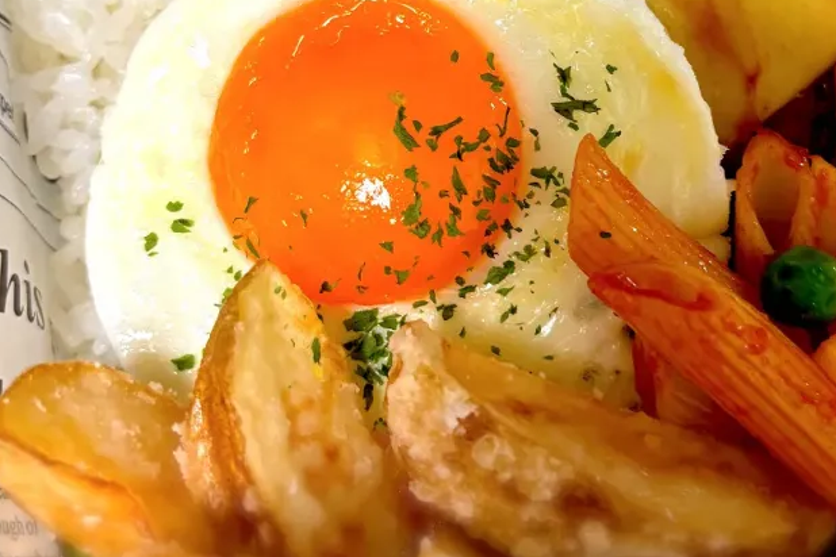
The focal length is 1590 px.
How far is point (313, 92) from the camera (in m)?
0.20
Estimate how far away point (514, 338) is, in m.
0.20
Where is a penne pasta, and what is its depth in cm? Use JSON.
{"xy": [733, 350], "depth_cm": 18.5}
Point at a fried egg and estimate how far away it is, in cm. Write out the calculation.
Location: (390, 138)
Edges: (92, 185), (697, 87)
Span in the image = √((697 − 92)² + (185 − 87)²) = 613 px
Actual span ≈ 7.8 cm
Distance from the camera = focal length × actual span / span in the image = 1590 × 7.8 / 613 = 20.2 cm
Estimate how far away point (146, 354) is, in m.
0.20
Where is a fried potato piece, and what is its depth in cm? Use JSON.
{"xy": [591, 479], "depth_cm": 17.7}
